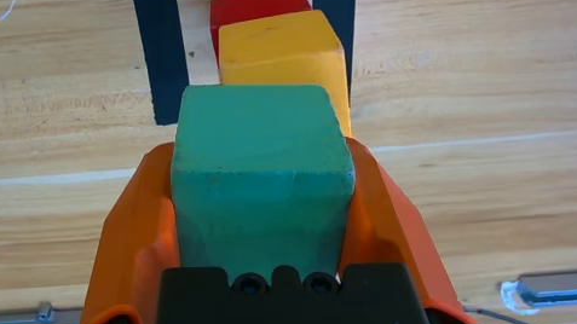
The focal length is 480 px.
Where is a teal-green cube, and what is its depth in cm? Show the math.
Position in the image: (261, 166)
Edge pixels: (172, 183), (353, 183)
Apparent size = 353 - 172 = 181 px
Actual size ≈ 4.1 cm
Depth = focal length · actual size / apparent size = 480 · 4.1 / 181 = 10.9 cm
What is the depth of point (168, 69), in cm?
23.8
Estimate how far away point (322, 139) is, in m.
0.12
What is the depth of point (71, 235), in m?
0.30
